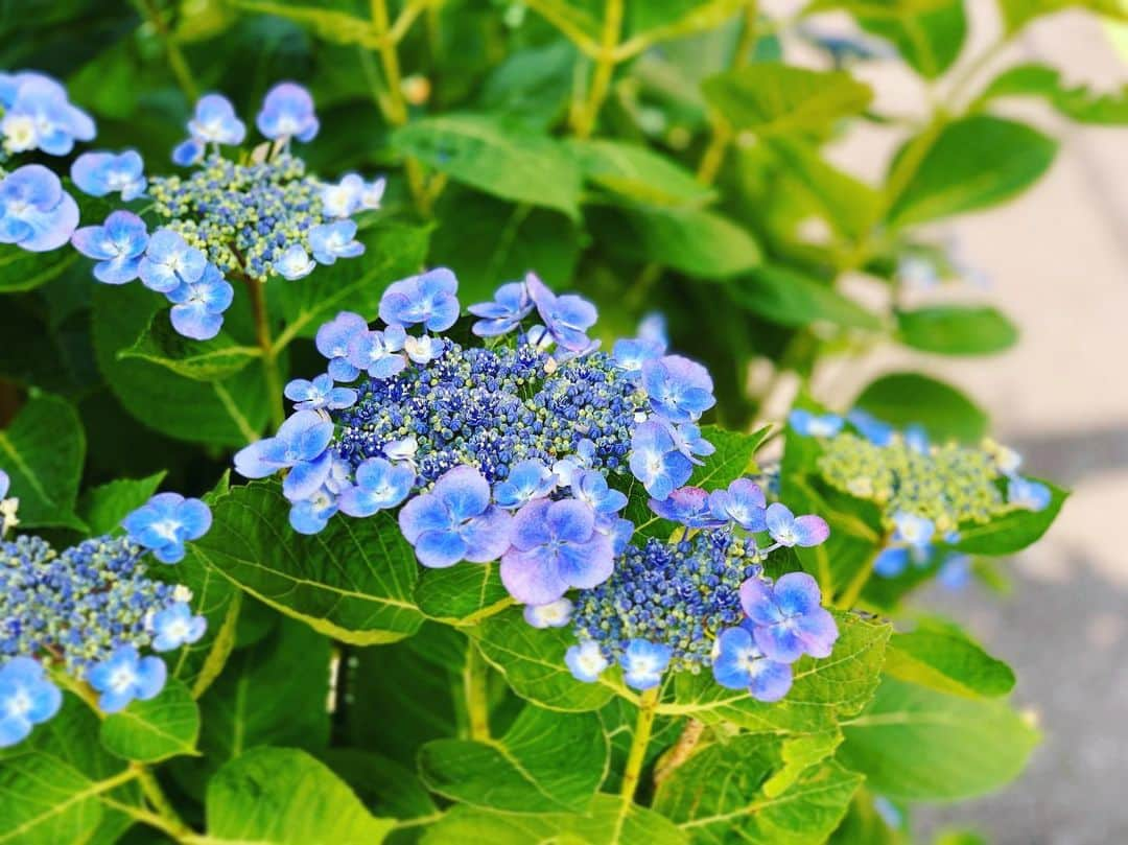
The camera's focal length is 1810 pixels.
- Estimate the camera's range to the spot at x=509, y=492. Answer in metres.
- 0.483 m
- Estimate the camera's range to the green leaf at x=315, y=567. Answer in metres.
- 0.528 m
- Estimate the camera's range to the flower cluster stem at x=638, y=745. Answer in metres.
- 0.538 m
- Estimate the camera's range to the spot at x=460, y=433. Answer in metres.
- 0.507 m
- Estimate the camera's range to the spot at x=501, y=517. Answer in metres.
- 0.483 m
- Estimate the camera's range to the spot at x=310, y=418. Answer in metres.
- 0.498 m
